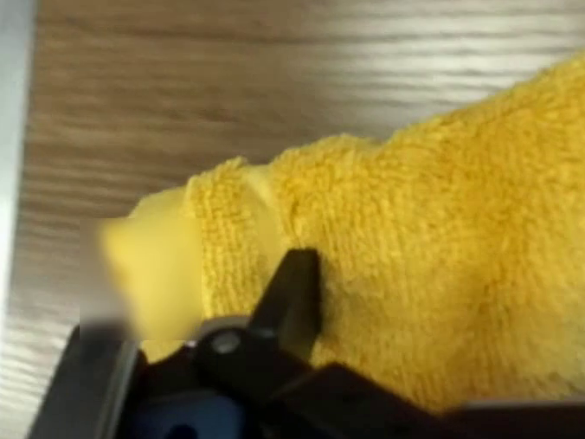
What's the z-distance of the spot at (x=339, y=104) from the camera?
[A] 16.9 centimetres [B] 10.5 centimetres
[A]
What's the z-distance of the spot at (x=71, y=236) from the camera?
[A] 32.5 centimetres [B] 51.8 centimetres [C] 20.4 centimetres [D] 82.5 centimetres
[C]
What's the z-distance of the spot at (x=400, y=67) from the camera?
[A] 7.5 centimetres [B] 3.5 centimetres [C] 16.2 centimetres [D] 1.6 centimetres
[C]
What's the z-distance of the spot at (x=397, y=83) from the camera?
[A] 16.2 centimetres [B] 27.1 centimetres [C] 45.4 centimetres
[A]
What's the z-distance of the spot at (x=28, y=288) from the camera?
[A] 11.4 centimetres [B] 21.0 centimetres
[B]
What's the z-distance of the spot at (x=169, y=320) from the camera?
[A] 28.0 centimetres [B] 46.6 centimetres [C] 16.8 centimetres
[C]
